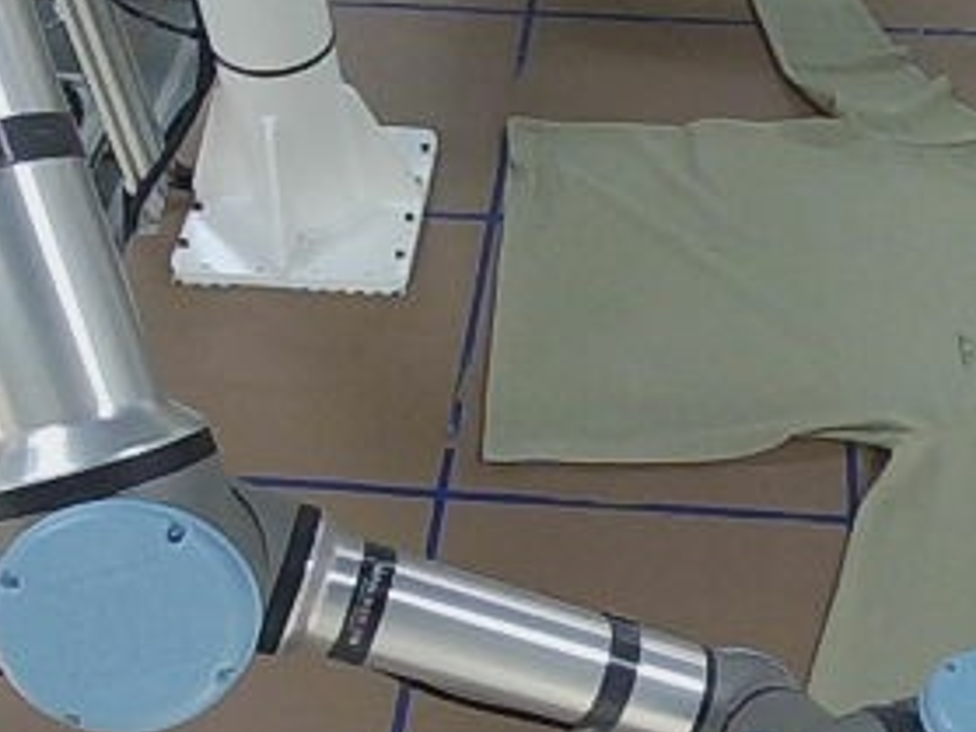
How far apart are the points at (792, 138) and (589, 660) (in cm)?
96.0
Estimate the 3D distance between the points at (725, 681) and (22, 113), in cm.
51.5
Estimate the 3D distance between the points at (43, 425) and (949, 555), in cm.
85.6
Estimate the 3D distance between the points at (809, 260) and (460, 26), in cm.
61.6
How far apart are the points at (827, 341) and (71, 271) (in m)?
0.914
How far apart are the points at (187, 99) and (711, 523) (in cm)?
71.6
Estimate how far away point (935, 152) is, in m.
1.548
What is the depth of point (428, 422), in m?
1.307
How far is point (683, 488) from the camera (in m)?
1.262
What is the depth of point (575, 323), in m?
1.385
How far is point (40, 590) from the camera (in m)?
0.575
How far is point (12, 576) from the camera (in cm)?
57.8
